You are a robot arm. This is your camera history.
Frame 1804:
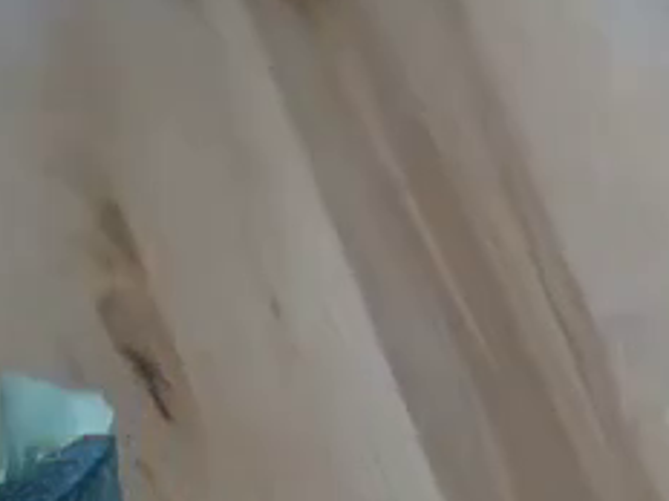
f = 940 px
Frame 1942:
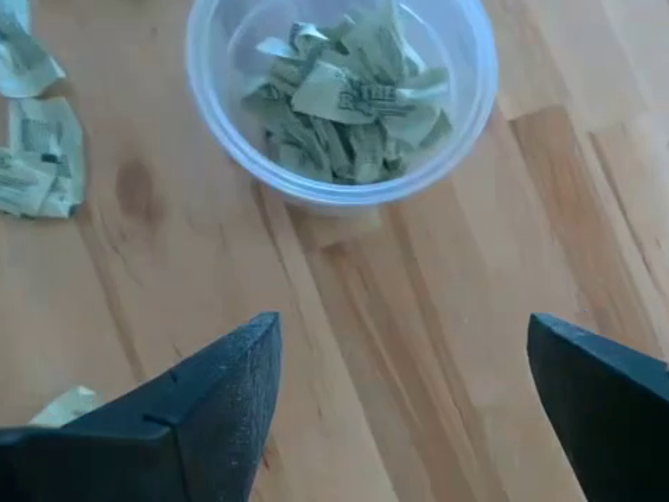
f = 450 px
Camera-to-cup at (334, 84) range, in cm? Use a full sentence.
In this image, the depth of the cup at (334, 84) is roughly 17.5 cm.
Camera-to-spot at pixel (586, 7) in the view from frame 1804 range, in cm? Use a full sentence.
The z-distance from the camera to the spot at pixel (586, 7) in the view from frame 1804 is 24.9 cm.
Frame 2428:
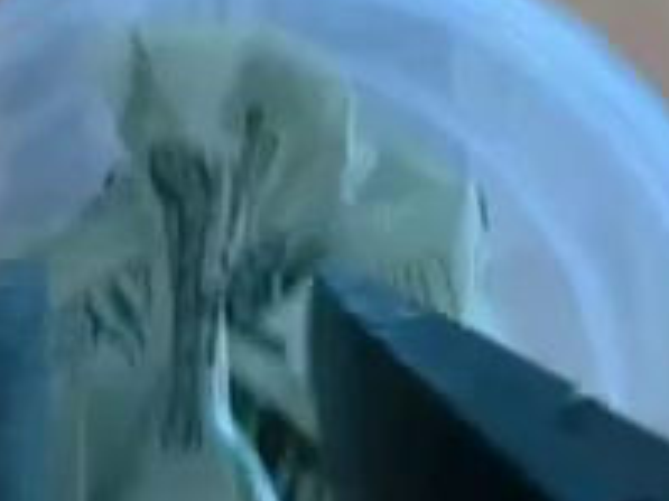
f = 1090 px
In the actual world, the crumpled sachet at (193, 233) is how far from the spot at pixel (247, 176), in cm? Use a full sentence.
Taking depth into account, the crumpled sachet at (193, 233) and the spot at pixel (247, 176) are 0.9 cm apart.
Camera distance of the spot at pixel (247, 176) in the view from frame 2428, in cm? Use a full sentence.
The spot at pixel (247, 176) in the view from frame 2428 appears at a camera distance of 12.6 cm.
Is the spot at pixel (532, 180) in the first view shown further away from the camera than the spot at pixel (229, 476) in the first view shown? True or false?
True
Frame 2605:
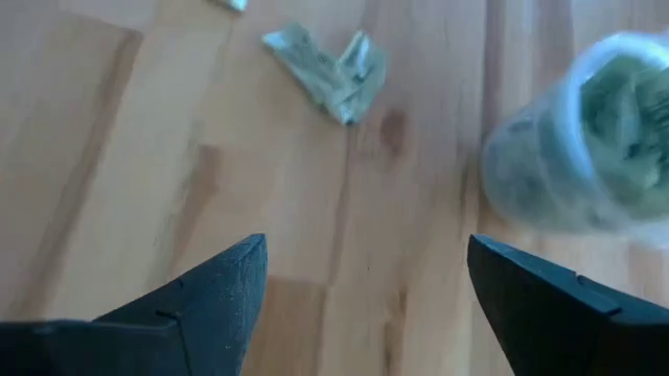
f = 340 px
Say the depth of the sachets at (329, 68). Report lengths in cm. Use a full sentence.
From the viewpoint of this photo, the sachets at (329, 68) are 21.0 cm away.
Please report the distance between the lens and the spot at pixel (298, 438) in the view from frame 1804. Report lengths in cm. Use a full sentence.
The spot at pixel (298, 438) in the view from frame 1804 lies at roughly 20.9 cm from the camera.
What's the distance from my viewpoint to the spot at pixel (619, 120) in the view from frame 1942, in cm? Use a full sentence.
The distance from the camera to the spot at pixel (619, 120) in the view from frame 1942 is 25.2 cm.
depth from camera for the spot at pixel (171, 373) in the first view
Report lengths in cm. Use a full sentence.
The distance from the camera to the spot at pixel (171, 373) in the first view is 20.5 cm.
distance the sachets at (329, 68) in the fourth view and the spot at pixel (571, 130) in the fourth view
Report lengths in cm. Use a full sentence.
A straight line from the sachets at (329, 68) in the fourth view to the spot at pixel (571, 130) in the fourth view would be 13.4 cm long.
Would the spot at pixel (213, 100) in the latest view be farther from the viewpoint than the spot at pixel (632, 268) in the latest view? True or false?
False
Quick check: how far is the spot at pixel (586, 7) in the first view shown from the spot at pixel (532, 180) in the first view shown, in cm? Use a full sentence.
The Euclidean distance from the spot at pixel (586, 7) in the first view shown to the spot at pixel (532, 180) in the first view shown measures 5.1 cm.
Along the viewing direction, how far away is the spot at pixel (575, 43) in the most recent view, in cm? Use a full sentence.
The z-distance from the camera to the spot at pixel (575, 43) in the most recent view is 28.7 cm.
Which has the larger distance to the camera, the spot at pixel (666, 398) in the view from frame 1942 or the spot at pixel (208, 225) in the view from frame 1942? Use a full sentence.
Between the spot at pixel (208, 225) in the view from frame 1942 and the spot at pixel (666, 398) in the view from frame 1942, the one that lies farther from the camera is the spot at pixel (208, 225) in the view from frame 1942.
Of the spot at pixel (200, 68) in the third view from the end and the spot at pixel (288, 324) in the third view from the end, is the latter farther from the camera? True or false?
True
